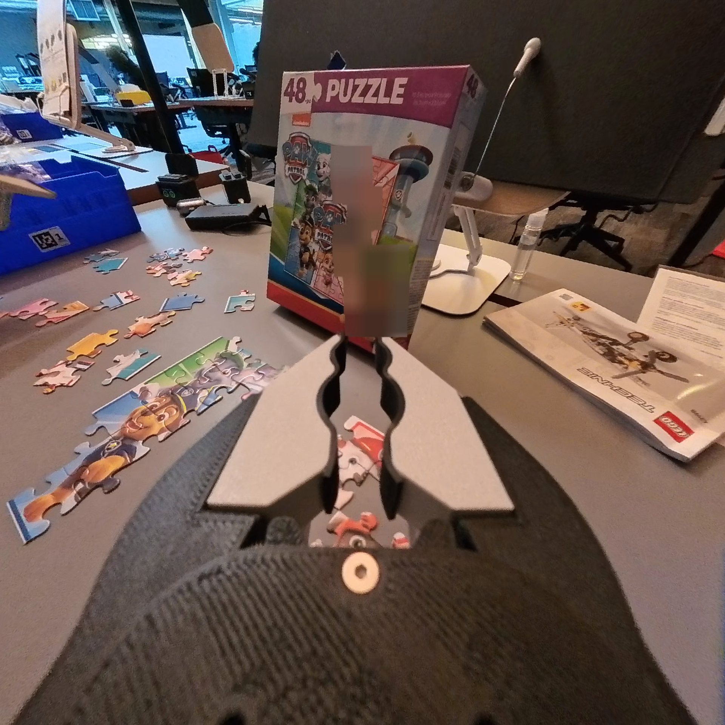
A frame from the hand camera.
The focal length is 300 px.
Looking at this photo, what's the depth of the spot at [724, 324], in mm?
Approximately 325 mm.
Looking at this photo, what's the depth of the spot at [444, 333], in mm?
Approximately 332 mm.
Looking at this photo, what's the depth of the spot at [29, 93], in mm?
Approximately 3144 mm.
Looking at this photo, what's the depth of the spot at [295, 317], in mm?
Approximately 361 mm.
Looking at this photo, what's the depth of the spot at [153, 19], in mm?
Approximately 4915 mm.
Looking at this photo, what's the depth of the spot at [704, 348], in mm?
Approximately 299 mm.
